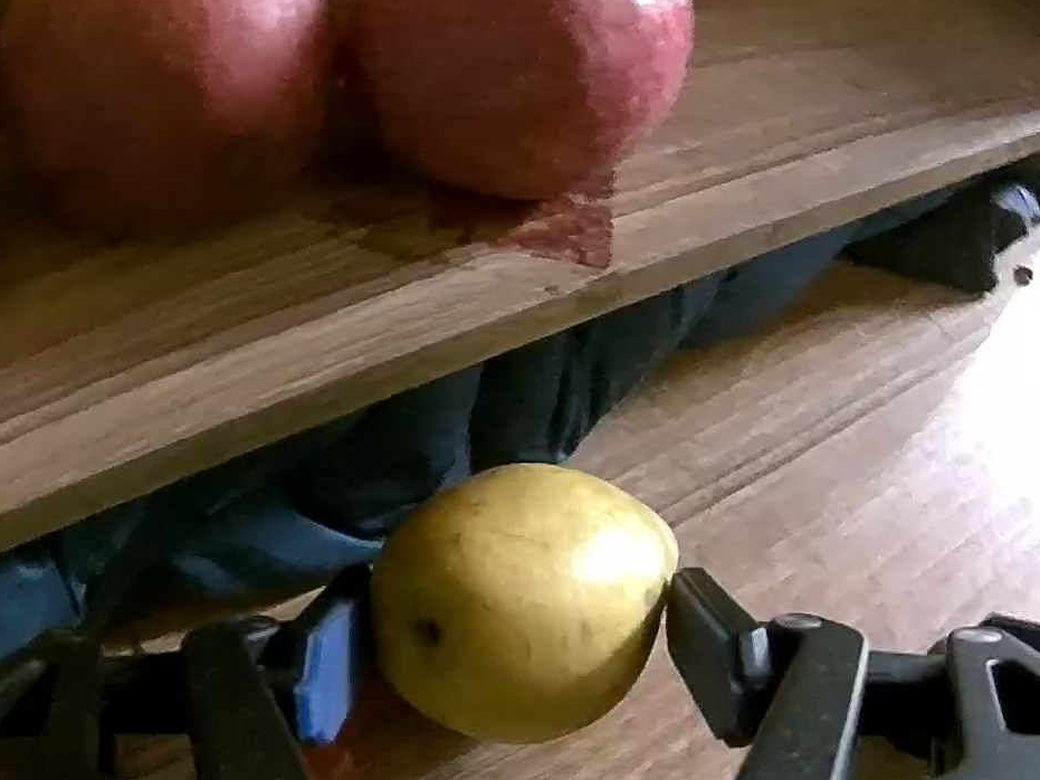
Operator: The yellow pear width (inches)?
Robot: 1.8 inches
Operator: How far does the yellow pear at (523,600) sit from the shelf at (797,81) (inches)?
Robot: 6.4 inches
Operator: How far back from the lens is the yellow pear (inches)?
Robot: 4.7 inches
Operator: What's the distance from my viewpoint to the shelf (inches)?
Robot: 8.2 inches
